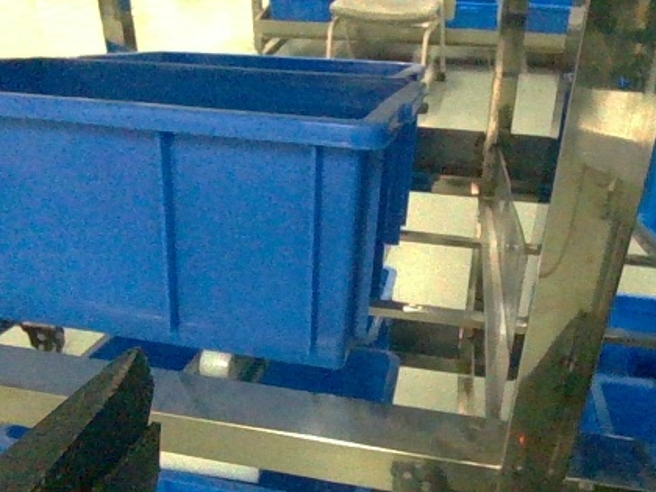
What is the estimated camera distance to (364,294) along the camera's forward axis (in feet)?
1.46

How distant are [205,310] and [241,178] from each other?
10.3 centimetres

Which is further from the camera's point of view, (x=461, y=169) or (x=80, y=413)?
(x=461, y=169)

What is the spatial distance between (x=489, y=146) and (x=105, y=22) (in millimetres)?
670

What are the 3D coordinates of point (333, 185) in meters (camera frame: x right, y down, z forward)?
(0.004, -0.038, 0.391)

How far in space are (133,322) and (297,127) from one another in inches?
7.74

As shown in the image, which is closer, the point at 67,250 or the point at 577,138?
the point at 577,138

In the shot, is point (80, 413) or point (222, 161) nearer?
point (80, 413)

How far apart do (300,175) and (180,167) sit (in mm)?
80

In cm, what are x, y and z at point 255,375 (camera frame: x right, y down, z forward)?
(-5.3, 9.6, 47.1)

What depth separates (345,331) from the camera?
0.43 metres

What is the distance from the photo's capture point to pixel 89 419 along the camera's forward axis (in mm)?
81

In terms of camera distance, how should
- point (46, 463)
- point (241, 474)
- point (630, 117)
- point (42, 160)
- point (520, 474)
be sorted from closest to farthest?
point (46, 463)
point (630, 117)
point (520, 474)
point (42, 160)
point (241, 474)

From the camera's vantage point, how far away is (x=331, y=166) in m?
0.39

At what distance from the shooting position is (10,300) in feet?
1.59

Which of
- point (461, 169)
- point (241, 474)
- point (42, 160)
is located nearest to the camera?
point (42, 160)

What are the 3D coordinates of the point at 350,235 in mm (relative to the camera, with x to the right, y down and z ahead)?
(15, -7, 401)

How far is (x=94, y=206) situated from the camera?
43.4 cm

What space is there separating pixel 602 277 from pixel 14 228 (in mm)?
390

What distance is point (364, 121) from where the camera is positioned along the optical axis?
37.5 cm

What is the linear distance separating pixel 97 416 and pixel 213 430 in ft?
1.12

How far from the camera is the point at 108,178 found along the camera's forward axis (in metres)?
0.42

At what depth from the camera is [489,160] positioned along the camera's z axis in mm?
1013
